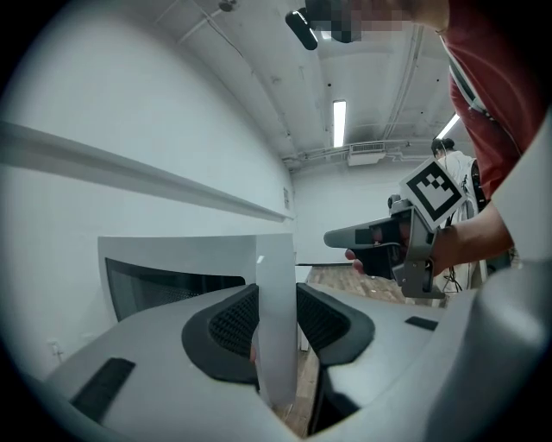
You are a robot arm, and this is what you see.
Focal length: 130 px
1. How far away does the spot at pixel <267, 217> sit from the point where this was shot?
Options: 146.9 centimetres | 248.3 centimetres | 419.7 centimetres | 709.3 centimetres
248.3 centimetres
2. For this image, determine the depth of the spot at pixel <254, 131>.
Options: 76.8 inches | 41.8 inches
76.8 inches
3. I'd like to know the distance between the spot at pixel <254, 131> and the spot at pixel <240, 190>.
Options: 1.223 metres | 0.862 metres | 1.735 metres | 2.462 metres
1.223 metres
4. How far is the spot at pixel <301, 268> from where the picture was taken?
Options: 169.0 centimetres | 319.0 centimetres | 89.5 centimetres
89.5 centimetres
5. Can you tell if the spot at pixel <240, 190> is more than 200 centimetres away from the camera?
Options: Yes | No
No
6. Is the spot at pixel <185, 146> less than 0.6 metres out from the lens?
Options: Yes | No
No
